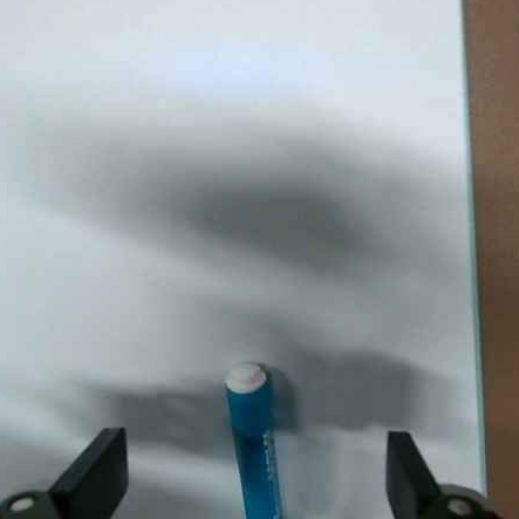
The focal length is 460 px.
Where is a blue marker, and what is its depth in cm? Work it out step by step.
Pixel: (255, 465)
Edge pixels: (238, 462), (275, 459)
Apparent span = sqrt((275 - 238)^2 + (462 - 459)^2) = 37 px
Physical span: about 1.4 cm
Distance from the camera = focal length * physical span / apparent span = 460 * 1.4 / 37 = 17.4 cm
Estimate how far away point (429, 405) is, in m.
0.179
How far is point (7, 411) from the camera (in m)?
0.184
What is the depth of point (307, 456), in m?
0.187
